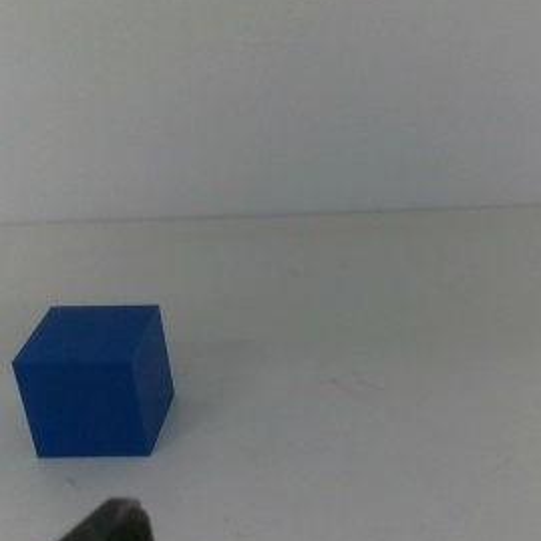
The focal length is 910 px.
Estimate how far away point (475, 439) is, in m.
0.41
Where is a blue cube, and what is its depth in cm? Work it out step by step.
Position in the image: (91, 365)
Edge pixels: (17, 381), (171, 381)
Size in pixels = 171 − 17 = 154 px
True size ≈ 7.1 cm
Distance from the camera = focal length × true size ÷ size in pixels = 910 × 7.1 ÷ 154 = 42.0 cm
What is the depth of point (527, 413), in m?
0.43
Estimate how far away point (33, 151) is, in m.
0.63
